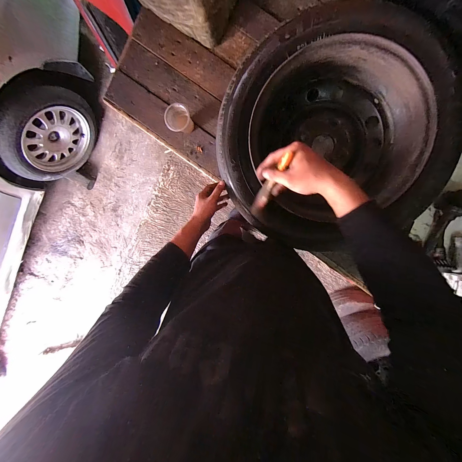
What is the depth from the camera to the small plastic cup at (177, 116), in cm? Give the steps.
Opposite edges: (178, 102), (178, 132)
Actual size across the line of sight ≈ 8.6 cm
Apparent size = 132 - 102 = 30 px
Focal length ≈ 210 px
Depth = focal length · actual size / apparent size = 210 · 8.6 / 30 = 60.2 cm
